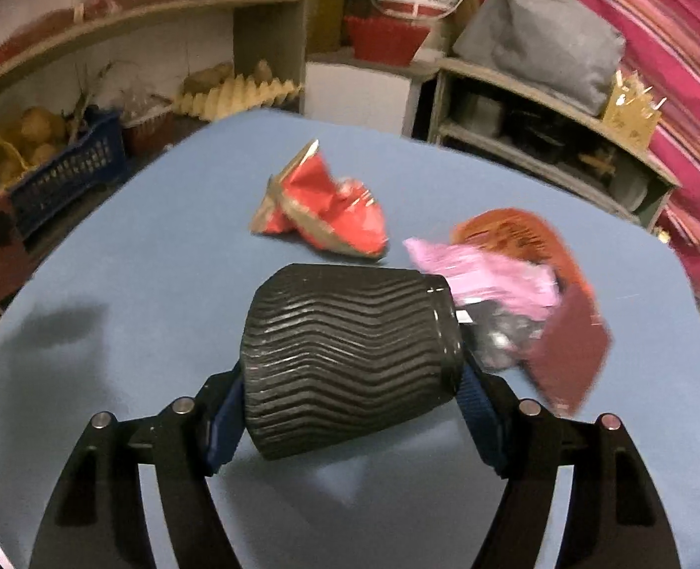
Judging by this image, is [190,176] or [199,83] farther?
[199,83]

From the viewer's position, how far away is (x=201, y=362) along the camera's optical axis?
152mm

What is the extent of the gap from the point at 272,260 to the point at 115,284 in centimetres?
12.5

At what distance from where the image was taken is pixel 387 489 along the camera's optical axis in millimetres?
118

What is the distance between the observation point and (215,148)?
30.8cm

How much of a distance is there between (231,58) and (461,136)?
740mm

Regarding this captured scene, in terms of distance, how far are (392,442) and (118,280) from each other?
0.697ft

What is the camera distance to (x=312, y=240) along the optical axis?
194 mm

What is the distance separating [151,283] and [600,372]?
0.321 metres

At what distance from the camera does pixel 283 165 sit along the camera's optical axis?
0.284m

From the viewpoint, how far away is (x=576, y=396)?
0.447 ft

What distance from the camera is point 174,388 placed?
14.0cm

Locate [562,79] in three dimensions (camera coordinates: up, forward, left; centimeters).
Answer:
(53.3, 52.6, -56.6)

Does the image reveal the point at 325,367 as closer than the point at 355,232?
Yes

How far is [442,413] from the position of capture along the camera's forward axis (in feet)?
0.472

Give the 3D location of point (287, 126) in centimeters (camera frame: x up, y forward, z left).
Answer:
(19.9, 34.9, 8.1)

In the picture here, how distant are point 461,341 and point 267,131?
0.348 m

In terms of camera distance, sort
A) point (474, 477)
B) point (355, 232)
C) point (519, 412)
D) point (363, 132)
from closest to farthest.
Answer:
1. point (519, 412)
2. point (474, 477)
3. point (355, 232)
4. point (363, 132)

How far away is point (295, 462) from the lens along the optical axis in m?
0.125

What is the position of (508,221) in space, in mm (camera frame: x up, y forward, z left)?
(38, 168, -97)

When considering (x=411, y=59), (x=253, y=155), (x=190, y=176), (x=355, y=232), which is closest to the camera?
(x=355, y=232)

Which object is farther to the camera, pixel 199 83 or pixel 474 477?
pixel 199 83

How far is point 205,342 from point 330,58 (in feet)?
2.670
